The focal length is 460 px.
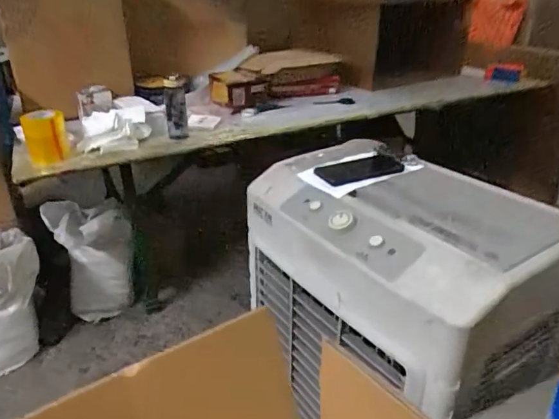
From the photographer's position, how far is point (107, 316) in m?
1.679

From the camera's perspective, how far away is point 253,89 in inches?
69.00

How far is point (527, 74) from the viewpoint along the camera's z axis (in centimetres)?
200.3

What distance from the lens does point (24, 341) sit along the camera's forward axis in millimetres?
1462

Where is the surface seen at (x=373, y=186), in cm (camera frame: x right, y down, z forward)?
(16.5, -4.0, 81.9)

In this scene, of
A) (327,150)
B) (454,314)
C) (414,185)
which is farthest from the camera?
(327,150)

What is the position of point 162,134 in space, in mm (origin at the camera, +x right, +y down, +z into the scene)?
(-413, -264, 1572)

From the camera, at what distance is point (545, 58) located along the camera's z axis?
2.031m

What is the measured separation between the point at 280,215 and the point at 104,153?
887 millimetres

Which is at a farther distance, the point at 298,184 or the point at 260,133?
the point at 260,133

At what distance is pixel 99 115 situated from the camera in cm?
150.5

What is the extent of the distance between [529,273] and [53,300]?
1.599 m

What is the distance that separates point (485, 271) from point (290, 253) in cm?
33.2

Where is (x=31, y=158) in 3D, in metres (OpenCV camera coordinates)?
(-0.779, -0.161, 1.373)

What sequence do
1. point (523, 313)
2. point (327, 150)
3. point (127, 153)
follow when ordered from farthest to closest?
point (127, 153) > point (327, 150) > point (523, 313)

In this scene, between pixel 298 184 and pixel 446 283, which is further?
pixel 298 184

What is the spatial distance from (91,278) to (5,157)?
1.845ft

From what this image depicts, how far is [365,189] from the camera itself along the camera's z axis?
31.89 inches

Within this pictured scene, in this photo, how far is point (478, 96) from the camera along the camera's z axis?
1996mm

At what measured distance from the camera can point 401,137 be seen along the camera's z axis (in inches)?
83.33

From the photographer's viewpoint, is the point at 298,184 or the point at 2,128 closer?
the point at 298,184

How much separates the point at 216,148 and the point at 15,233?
793 mm

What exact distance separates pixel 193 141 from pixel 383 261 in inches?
41.40
